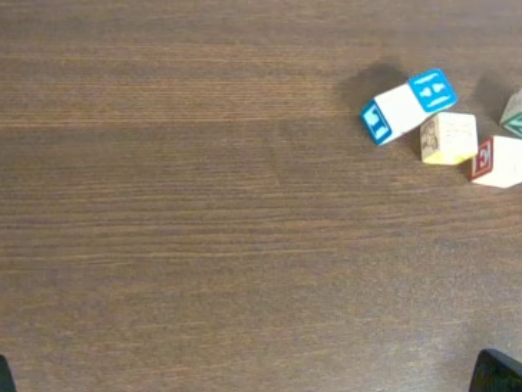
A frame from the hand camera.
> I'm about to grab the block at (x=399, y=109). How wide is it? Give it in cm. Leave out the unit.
3.1
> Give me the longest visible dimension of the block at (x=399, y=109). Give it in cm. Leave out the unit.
6.9
